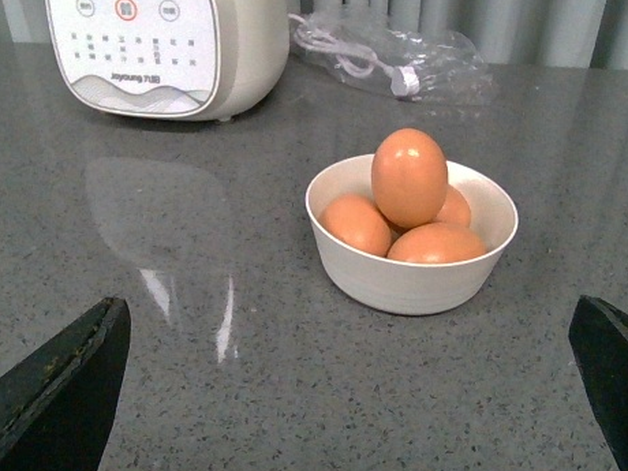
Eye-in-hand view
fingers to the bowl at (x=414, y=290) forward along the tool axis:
0.14 m
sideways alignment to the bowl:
0.05 m to the right
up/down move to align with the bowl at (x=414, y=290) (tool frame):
0.11 m down
